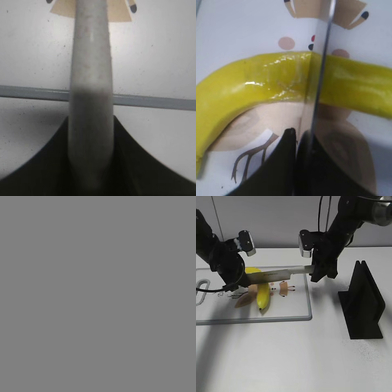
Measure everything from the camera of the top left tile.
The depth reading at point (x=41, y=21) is 0.144 meters.
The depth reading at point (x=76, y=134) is 0.089 meters.
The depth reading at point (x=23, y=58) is 0.147 meters.
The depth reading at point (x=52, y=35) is 0.146 meters.
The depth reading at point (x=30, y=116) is 0.158 meters.
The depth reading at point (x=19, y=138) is 0.160 meters.
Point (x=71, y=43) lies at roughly 0.147 meters from the camera.
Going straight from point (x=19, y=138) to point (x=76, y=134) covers 0.090 meters.
